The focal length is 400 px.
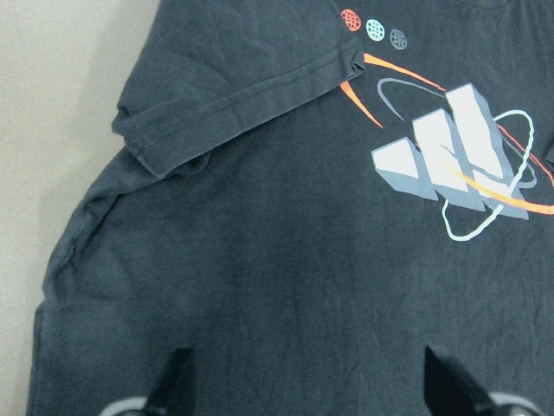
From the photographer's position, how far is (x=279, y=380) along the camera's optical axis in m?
0.313

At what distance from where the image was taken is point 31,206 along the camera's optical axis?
27.1 cm

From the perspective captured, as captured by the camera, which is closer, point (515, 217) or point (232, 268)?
point (232, 268)

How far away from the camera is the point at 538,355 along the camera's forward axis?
0.440 meters

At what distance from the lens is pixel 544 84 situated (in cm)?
57.2

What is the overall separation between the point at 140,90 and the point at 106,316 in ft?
0.521

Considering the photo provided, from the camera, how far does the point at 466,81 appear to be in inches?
19.56

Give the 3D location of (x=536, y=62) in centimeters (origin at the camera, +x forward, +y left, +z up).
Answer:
(57.3, -37.0, 21.1)

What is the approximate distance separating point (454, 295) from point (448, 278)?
0.060ft

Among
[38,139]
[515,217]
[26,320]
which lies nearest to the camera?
[26,320]

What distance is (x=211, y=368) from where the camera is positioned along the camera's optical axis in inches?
11.57

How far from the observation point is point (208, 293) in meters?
0.306

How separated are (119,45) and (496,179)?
0.431 m

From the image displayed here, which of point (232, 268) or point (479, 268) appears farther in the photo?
point (479, 268)

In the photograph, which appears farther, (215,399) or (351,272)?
(351,272)

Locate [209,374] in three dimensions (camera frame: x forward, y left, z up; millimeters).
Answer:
(293, 49, -120)

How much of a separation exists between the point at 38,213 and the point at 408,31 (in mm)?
423

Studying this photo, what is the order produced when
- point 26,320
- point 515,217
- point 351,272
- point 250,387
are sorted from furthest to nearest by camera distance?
1. point 515,217
2. point 351,272
3. point 250,387
4. point 26,320

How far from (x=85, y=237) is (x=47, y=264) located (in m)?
0.029

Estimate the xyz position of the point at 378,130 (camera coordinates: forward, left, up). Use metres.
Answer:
(0.416, -0.105, 0.082)

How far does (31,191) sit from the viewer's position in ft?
0.893

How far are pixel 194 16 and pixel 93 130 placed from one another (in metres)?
0.119

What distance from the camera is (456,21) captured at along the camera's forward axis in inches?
20.13
